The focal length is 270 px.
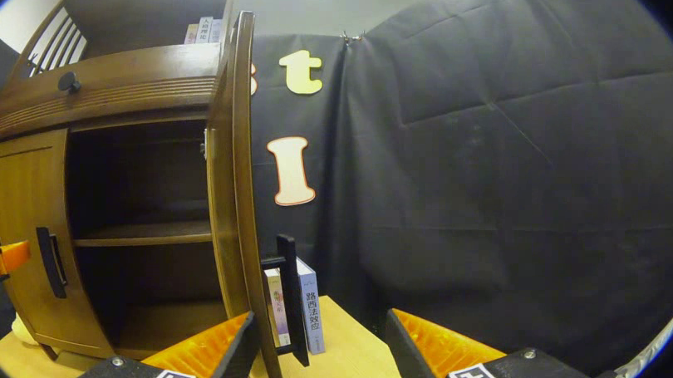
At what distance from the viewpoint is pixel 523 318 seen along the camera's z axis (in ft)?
1.561

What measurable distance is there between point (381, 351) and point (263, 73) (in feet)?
4.042

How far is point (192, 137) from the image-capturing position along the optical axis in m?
0.544

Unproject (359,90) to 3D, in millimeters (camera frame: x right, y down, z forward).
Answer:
(99, -467, 1040)

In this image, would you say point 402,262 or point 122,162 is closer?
point 122,162

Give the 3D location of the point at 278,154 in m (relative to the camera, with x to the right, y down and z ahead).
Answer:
(-0.224, -0.152, 1.013)

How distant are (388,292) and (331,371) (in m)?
0.450

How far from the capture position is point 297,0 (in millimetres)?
1156

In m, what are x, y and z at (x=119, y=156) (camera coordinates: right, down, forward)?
(-0.583, -0.106, 0.540)

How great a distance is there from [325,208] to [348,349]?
0.626 meters

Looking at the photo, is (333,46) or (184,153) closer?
(184,153)

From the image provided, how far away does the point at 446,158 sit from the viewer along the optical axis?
0.716 meters

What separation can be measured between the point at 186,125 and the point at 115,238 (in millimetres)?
259

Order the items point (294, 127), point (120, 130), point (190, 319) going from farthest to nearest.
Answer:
point (294, 127), point (190, 319), point (120, 130)

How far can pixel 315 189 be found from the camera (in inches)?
40.63

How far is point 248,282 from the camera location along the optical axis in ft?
0.483

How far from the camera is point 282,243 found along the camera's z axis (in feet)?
0.637

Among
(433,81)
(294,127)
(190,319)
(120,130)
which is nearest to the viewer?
(120,130)

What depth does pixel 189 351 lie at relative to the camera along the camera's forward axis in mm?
84

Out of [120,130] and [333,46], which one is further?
[333,46]

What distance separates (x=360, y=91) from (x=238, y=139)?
0.995m

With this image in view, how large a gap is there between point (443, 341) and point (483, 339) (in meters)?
0.697

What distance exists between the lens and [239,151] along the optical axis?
0.147m
